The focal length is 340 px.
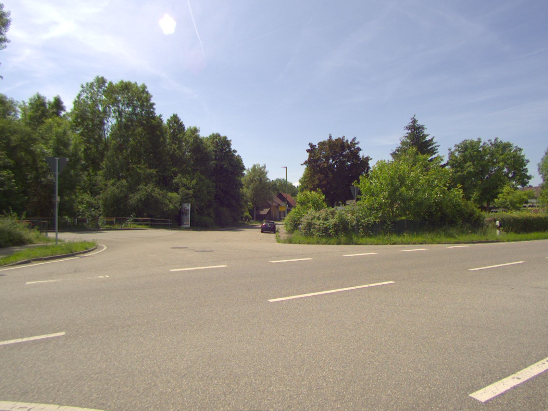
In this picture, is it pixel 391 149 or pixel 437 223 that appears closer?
pixel 437 223

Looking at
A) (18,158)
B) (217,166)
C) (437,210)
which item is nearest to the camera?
(437,210)

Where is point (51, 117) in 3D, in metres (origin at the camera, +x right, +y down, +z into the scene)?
(-21.92, -8.28, 32.25)

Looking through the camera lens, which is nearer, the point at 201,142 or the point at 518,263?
the point at 518,263

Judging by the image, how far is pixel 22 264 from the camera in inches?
334

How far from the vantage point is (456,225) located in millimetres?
19912

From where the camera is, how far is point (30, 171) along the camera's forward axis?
113 feet

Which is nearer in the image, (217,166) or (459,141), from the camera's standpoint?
(217,166)

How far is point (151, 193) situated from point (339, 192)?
25.5 meters

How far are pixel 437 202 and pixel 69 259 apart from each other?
19.5 metres

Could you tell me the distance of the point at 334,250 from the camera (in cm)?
1247

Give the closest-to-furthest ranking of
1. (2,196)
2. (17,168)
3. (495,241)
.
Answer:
(495,241)
(2,196)
(17,168)

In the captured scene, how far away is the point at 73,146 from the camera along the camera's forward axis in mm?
30709

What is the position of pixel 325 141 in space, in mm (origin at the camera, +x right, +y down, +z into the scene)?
(7063, -8431, 46960)

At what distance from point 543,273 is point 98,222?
37876mm

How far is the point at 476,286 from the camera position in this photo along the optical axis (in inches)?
261

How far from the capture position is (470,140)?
68.3 meters

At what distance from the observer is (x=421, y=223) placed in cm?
2006

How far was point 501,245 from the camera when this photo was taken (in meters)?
14.1

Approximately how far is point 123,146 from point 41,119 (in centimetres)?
1276

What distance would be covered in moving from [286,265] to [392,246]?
6573 mm

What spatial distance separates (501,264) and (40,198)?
35205 millimetres

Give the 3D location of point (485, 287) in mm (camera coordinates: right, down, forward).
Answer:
(3996, 1491, 6566)
